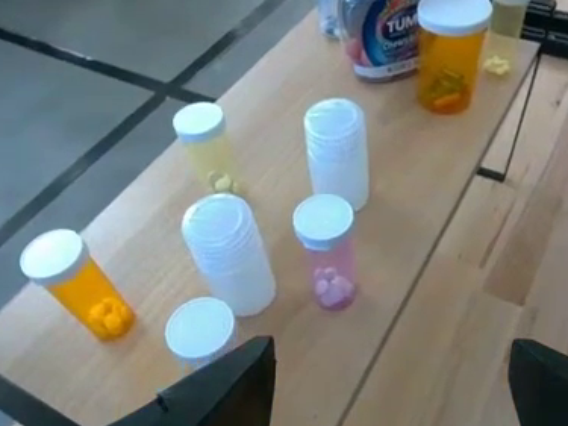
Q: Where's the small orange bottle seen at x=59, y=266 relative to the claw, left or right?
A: From what I can see, left.
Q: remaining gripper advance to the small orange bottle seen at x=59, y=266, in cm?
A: 10.2 centimeters along the approach axis.
